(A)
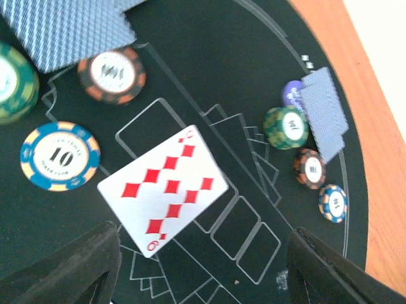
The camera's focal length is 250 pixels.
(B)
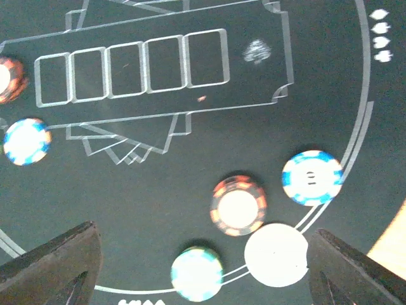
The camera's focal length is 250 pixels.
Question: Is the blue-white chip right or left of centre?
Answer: Right.

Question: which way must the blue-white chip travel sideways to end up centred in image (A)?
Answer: Right.

